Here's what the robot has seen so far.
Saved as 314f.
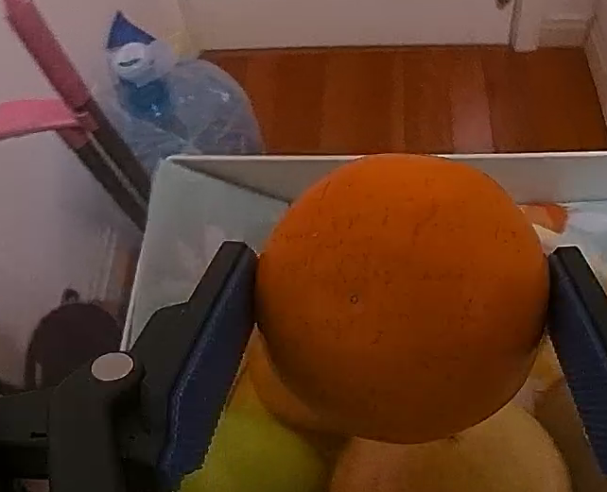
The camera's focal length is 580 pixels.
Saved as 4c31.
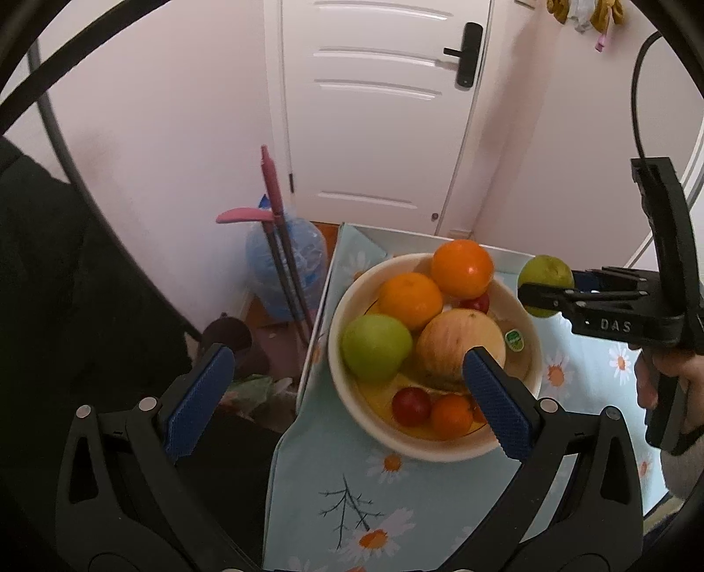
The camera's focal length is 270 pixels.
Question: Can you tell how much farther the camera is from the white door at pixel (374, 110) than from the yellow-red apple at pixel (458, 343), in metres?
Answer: The white door at pixel (374, 110) sits 0.768 meters further back.

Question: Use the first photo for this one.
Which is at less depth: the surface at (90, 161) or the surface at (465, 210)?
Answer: Looks like the surface at (465, 210).

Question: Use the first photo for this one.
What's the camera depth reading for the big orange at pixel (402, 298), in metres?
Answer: I'd say 0.100 meters.

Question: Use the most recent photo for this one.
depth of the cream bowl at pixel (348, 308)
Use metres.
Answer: Roughly 0.233 meters.

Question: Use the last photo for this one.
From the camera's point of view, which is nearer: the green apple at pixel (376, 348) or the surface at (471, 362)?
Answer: The closer one is the surface at (471, 362).

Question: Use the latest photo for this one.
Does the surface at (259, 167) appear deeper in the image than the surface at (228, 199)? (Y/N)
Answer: Y.

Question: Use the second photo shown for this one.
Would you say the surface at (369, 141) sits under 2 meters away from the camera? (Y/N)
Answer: Y.

